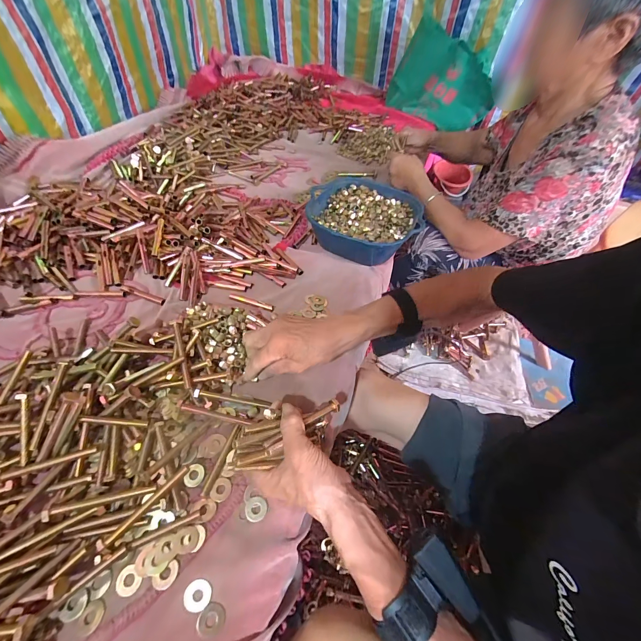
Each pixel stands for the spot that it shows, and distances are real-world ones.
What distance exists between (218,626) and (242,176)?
2.868 ft

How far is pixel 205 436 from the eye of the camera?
39.4 cm

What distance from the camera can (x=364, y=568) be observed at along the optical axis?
277 mm

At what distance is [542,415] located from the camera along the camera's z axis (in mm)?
920

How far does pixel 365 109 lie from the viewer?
1.126 metres

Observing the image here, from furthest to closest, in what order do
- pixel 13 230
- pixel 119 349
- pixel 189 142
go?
pixel 189 142 → pixel 13 230 → pixel 119 349

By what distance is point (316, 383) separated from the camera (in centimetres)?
45.7

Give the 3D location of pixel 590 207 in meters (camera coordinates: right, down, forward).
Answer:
(0.547, -0.228, 0.613)

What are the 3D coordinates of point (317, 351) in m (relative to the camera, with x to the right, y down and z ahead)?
(-0.005, 0.040, 0.392)

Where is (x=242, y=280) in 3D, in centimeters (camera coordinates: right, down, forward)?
(-14.7, -7.4, 57.0)

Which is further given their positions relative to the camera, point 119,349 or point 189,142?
point 189,142

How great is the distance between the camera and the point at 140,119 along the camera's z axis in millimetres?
901

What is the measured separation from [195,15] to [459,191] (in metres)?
1.219

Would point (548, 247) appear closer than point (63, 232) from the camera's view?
No

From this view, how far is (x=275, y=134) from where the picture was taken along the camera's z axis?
973 millimetres

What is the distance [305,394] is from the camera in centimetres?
43.9

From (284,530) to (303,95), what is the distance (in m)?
1.366

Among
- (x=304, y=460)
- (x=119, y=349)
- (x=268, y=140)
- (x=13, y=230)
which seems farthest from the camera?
(x=268, y=140)

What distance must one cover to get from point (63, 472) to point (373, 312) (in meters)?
0.423

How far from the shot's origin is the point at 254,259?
574mm

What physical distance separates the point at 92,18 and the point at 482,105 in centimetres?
121.9

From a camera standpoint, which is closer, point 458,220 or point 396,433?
point 396,433

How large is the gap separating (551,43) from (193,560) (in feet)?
3.194
